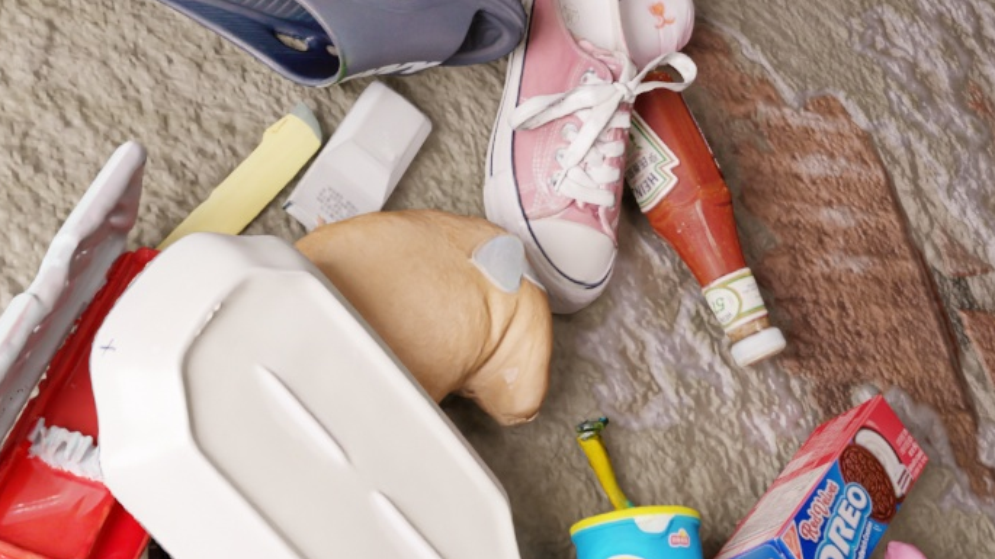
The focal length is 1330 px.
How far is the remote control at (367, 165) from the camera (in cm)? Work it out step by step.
Edges: (405, 98), (309, 231)
Actual size across the view ~ 9.7 cm
Size in pixels = sqrt((405 - 309)**2 + (231 - 98)**2) = 164 px
Distance from the camera = focal length * actual size / size in pixels = 1330 * 9.7 / 164 = 78.7 cm
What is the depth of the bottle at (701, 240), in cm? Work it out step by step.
Edges: (636, 99), (766, 359)
Actual size across the view ~ 19.5 cm
Size in pixels = sqrt((766 - 636)**2 + (359 - 99)**2) = 291 px
Distance from the camera = focal length * actual size / size in pixels = 1330 * 19.5 / 291 = 89.1 cm
